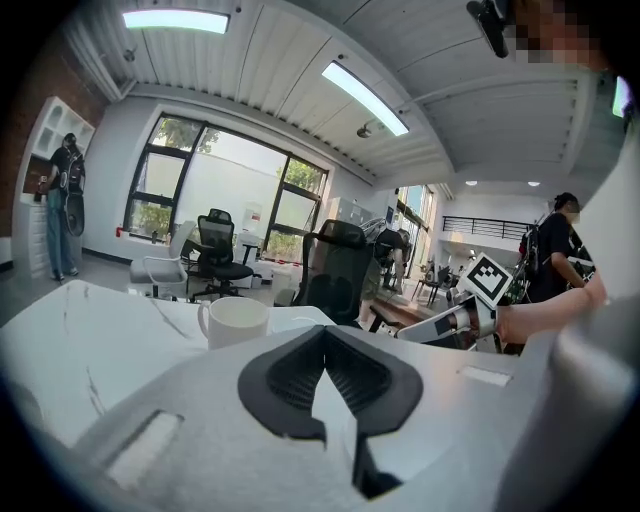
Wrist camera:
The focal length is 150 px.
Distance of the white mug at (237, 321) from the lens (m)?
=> 0.163 m
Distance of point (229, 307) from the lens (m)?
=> 0.186 m
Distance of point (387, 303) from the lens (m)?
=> 2.465 m
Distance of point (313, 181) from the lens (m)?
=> 3.091 m
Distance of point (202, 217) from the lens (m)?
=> 1.500 m
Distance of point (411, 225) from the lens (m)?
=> 4.741 m
